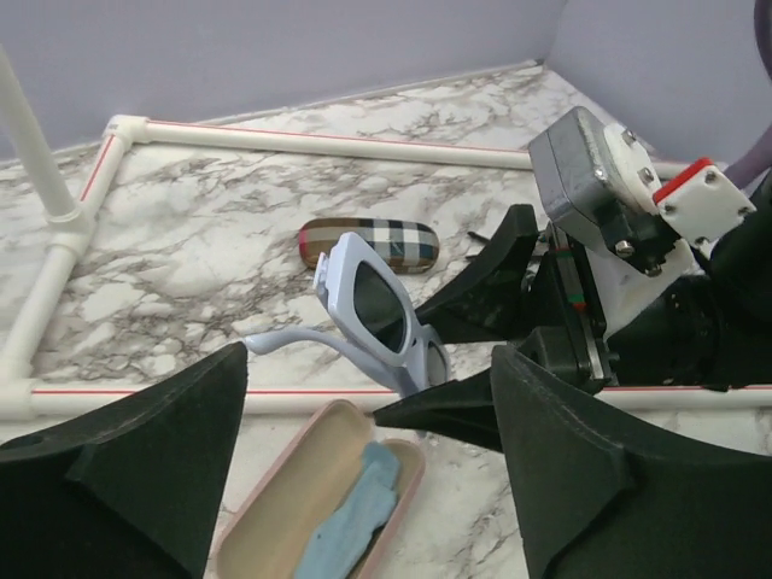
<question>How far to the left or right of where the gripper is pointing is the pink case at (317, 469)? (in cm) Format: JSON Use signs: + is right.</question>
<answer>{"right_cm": -5.5}</answer>
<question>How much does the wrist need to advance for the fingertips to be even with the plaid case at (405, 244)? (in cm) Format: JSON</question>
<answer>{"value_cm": 30.2}</answer>
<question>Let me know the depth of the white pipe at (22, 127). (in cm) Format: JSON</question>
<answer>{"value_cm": 39.4}</answer>
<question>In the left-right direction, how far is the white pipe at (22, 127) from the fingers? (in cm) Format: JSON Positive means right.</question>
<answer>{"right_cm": -30.3}</answer>
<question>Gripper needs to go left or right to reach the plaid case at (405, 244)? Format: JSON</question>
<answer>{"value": "right"}</answer>
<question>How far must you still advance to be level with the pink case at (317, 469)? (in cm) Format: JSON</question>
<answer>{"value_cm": 6.3}</answer>
